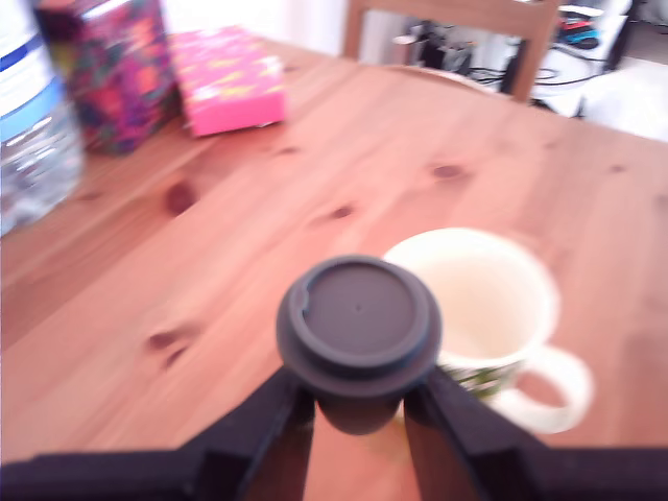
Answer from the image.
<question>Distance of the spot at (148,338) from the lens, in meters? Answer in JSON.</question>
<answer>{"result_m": 0.293}</answer>
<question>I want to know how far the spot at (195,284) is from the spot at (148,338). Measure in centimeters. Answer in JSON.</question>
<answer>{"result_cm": 4.9}</answer>
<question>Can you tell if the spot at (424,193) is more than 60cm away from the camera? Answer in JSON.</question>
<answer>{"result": false}</answer>
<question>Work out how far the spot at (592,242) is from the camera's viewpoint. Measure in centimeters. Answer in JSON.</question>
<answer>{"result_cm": 35.7}</answer>
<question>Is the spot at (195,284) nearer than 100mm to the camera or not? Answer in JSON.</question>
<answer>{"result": false}</answer>
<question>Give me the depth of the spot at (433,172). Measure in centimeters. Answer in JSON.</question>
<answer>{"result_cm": 41.8}</answer>
